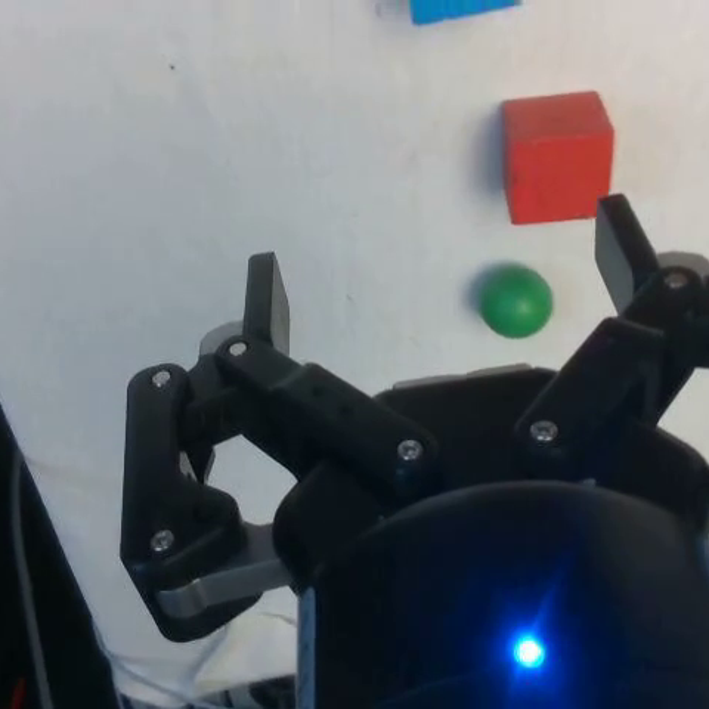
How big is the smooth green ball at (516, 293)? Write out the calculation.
Real size ≈ 4.3 cm
Endpoints: (516, 265), (516, 337)
Apparent size = 337 − 265 = 72 px
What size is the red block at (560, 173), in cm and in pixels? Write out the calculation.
Real size ≈ 6.5 cm
Endpoints: (554, 96), (564, 218)
Apparent size = √((564 − 554)² + (218 − 96)²) = 122 px
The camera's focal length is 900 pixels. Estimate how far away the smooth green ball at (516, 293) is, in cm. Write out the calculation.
Distance from the camera = focal length × real size ÷ apparent size = 900 × 4.3 ÷ 72 = 53.8 cm
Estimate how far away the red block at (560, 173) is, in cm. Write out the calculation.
Distance from the camera = focal length × real size ÷ apparent size = 900 × 6.5 ÷ 122 = 48.0 cm
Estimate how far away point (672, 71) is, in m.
0.47
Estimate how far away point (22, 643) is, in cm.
115.5
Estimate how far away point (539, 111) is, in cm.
46.9
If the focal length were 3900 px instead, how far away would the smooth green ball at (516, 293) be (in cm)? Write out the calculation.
Distance from the camera = focal length × real size ÷ apparent size = 3900 × 4.3 ÷ 72 = 232.9 cm
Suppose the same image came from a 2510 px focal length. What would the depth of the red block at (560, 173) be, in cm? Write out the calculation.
Distance from the camera = focal length × real size ÷ apparent size = 2510 × 6.5 ÷ 122 = 133.7 cm
